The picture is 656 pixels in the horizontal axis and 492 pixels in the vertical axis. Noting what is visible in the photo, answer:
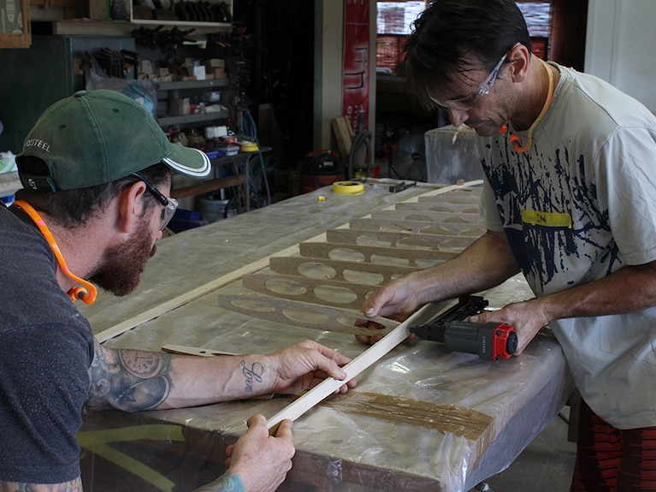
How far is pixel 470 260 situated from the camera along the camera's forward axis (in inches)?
101

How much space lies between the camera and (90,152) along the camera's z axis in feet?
5.13

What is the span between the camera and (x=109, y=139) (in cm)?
159

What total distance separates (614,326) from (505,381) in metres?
0.37

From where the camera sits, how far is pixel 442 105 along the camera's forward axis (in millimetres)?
2126

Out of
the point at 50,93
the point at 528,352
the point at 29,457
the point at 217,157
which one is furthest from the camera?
the point at 217,157

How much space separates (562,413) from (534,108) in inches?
114

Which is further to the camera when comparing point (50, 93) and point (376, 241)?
point (50, 93)

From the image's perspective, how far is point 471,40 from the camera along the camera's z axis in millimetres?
1952

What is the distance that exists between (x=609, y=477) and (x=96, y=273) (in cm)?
170

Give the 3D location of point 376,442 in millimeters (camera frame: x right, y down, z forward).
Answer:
(110, 444, 1739)

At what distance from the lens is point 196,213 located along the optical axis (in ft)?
20.9

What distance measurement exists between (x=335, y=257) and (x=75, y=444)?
2.02m

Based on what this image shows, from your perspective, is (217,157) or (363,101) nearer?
(217,157)

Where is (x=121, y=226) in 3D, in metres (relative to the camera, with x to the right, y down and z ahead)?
(-0.44, -0.04, 1.65)

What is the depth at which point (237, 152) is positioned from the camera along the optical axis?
7.21 meters

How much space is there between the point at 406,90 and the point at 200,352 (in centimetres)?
97

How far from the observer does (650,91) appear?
762 cm

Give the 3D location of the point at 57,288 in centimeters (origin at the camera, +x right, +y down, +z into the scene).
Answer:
(-51, 8, 144)

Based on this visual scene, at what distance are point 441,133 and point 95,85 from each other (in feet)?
8.70

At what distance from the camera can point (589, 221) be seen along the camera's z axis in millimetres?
2065

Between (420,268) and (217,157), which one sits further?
(217,157)

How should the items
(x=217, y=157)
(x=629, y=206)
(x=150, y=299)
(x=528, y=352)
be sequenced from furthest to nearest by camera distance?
(x=217, y=157) > (x=150, y=299) > (x=528, y=352) > (x=629, y=206)
